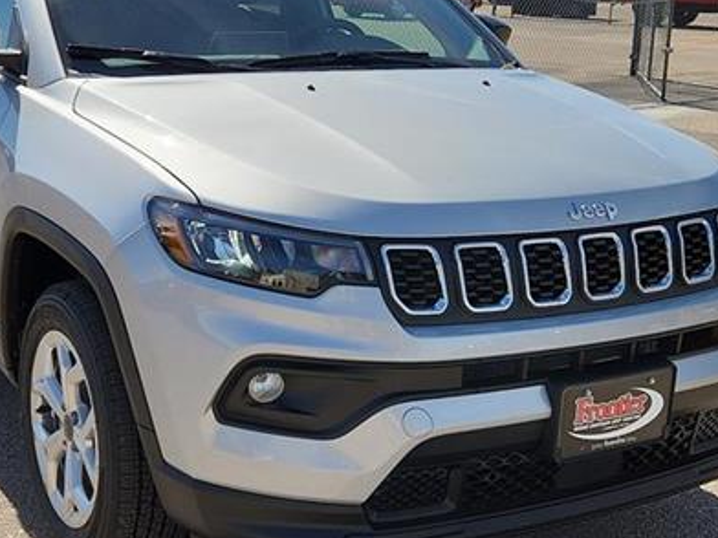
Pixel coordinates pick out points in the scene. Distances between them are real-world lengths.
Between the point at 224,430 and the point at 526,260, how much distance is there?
0.78m

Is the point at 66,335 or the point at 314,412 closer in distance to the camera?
the point at 314,412

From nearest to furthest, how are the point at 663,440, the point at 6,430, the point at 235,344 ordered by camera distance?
1. the point at 235,344
2. the point at 663,440
3. the point at 6,430

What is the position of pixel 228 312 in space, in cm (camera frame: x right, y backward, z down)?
(-28, -253, 9)

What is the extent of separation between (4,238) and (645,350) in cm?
180

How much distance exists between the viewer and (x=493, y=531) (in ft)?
8.84

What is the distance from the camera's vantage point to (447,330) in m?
2.56

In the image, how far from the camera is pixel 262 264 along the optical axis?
256 centimetres

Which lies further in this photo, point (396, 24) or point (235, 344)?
point (396, 24)

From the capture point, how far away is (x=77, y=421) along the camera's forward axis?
10.1 feet

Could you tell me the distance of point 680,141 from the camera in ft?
11.3

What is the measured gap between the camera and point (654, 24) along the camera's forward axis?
50.2 feet

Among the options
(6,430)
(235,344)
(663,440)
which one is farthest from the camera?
(6,430)

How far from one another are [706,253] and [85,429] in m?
1.67

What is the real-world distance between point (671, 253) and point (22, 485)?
7.01ft

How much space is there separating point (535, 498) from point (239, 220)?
0.97 m

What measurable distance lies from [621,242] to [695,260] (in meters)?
0.28

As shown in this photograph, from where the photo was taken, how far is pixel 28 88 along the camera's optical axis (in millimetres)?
3375

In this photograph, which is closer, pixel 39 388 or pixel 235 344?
pixel 235 344

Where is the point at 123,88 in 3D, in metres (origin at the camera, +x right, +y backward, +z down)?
(-0.65, -3.21, -0.50)

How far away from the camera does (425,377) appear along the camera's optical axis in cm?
255

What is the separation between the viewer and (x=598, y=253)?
9.13 ft

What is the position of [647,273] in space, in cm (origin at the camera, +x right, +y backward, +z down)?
(70, -287, 1)
